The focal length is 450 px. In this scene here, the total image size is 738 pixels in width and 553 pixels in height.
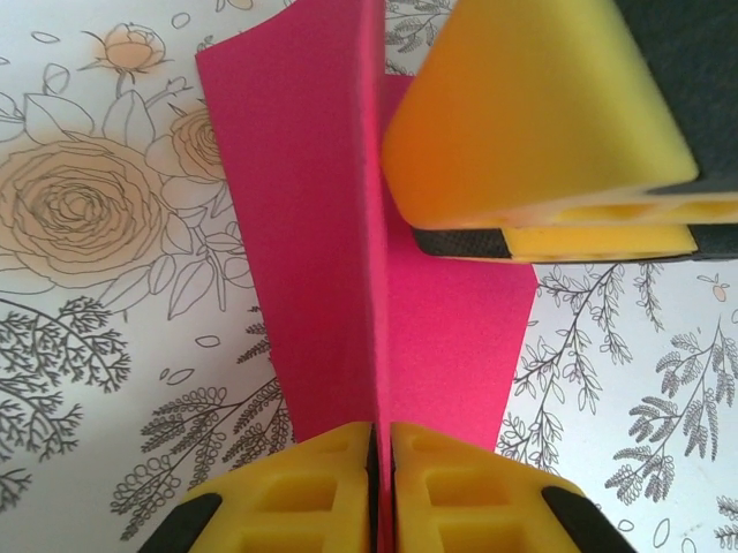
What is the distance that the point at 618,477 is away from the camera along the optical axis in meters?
0.142

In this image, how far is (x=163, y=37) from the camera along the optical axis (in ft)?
0.461

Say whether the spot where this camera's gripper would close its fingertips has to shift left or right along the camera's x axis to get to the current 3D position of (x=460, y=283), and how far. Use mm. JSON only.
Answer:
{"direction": "right", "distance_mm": 25}

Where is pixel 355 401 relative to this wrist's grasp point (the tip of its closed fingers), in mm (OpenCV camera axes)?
(-6, -6, 10)

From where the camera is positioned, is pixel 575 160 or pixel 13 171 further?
pixel 13 171

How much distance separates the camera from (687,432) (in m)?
0.162

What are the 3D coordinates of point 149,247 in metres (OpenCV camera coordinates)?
(-0.057, -0.008, 0.113)

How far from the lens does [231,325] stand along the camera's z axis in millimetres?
113

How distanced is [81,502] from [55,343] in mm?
33

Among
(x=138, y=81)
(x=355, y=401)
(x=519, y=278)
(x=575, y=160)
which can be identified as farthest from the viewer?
(x=519, y=278)

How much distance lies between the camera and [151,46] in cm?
13.7

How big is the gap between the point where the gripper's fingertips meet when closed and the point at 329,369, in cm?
2.2

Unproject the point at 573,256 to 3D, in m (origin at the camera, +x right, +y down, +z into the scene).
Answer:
(0.047, -0.005, 0.104)

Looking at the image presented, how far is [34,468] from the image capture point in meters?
0.087

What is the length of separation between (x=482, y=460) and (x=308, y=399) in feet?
0.162

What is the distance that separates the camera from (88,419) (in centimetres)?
9.4

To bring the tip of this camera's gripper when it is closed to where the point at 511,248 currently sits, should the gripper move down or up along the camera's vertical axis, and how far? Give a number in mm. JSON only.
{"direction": "up", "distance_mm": 41}

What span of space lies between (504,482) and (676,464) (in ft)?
0.417

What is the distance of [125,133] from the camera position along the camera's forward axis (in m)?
0.123

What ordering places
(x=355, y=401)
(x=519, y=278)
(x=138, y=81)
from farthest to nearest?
(x=519, y=278) > (x=138, y=81) > (x=355, y=401)

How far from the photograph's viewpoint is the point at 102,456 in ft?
0.302

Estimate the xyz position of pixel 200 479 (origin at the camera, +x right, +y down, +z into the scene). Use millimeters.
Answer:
(-38, 44, 97)

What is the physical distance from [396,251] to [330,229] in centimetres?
2.6

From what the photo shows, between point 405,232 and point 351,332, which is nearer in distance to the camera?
point 351,332

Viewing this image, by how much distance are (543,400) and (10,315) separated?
14.3 centimetres

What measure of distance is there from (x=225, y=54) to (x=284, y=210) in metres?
0.061

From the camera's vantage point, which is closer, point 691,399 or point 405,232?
point 405,232
